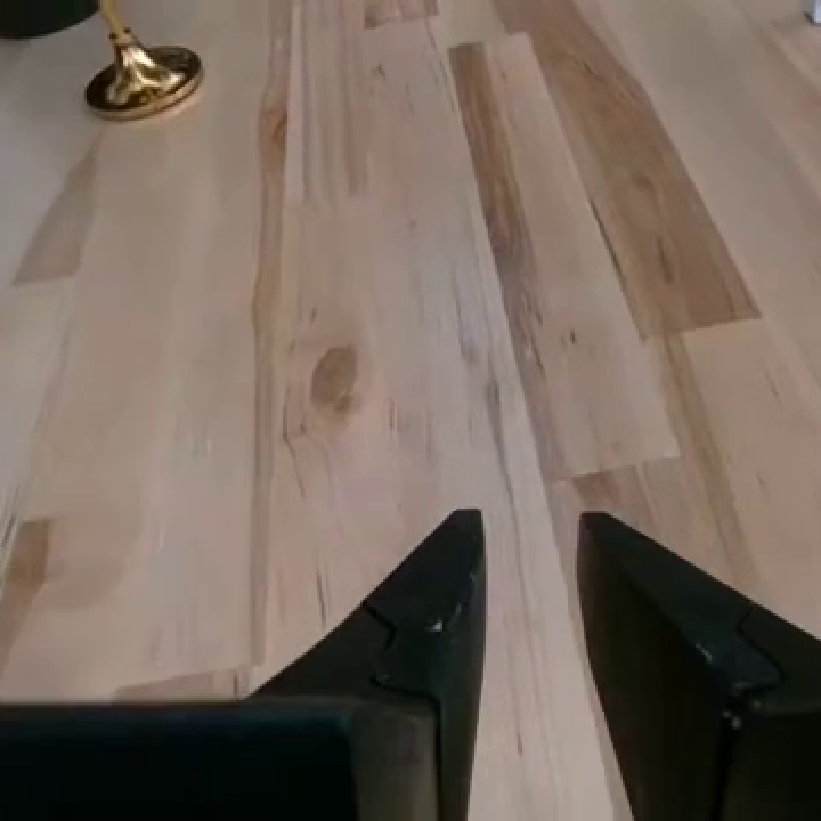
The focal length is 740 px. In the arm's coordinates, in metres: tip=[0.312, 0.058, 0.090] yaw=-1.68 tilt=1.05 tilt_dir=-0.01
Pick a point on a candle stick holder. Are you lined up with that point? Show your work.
Candle stick holder: at (151, 78)
Going straight down, the gripper lands at: (586, 741)
Offset right in the picture ≈ -0.208 m
Offset up in the picture ≈ 0.352 m
Picture right, in the arm's axes = (cos(yaw), sin(yaw)) = (cos(-1.68), sin(-1.68)) = (-0.109, -0.994)
Picture up, in the arm's axes = (-sin(yaw), cos(yaw)) = (0.994, -0.109)
Move = offset right · picture right + offset up · picture up = -0.208 · (-0.109, -0.994) + 0.352 · (0.994, -0.109) = (0.373, 0.168) m
New position = tip + move = (0.312, 0.058) + (0.373, 0.168) = (0.685, 0.226) m
Distance to move = √(0.373² + 0.168²) = 0.409 m
Lined up (within 0.02 m)? 0.409 ≥ 0.02, so no
